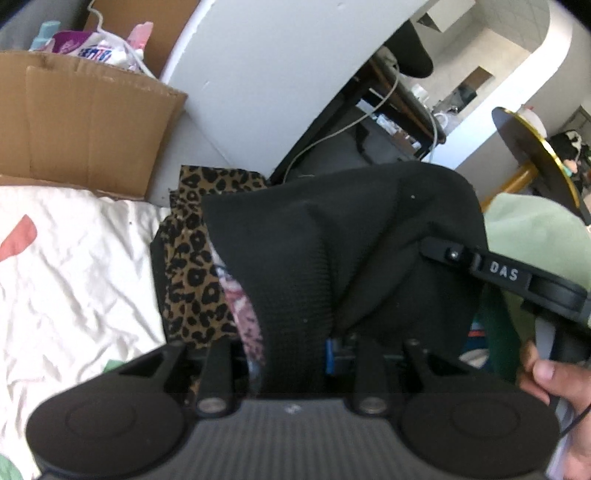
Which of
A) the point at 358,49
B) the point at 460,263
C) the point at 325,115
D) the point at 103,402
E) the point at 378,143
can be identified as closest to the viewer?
the point at 103,402

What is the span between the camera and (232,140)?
15.48 inches

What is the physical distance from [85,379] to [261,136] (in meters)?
0.42

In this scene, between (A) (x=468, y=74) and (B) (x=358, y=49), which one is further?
(A) (x=468, y=74)

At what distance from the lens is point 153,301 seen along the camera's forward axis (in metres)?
0.30

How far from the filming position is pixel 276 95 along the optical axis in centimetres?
34.9

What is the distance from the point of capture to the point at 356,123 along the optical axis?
61.1cm

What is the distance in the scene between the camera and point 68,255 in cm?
26.5

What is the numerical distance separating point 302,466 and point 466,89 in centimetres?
340.2

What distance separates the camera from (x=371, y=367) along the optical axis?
0.241 ft

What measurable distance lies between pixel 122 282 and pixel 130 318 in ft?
0.16

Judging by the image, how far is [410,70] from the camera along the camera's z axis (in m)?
0.75

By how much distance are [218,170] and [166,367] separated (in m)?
0.36

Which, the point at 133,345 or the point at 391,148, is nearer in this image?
the point at 133,345

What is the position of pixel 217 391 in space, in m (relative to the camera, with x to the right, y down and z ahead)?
(-0.019, 0.033, 0.061)

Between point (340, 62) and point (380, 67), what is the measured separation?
17.4 centimetres

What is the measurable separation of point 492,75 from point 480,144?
1.51 metres

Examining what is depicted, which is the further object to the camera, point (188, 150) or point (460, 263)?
point (188, 150)

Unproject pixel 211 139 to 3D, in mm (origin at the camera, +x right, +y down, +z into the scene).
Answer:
(-127, -185, 379)

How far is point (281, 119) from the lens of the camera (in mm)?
388

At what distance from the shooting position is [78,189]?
0.31 meters

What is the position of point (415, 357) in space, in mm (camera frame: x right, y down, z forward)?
(39, 32, 78)

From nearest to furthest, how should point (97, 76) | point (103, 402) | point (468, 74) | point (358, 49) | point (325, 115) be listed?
point (103, 402), point (97, 76), point (358, 49), point (325, 115), point (468, 74)
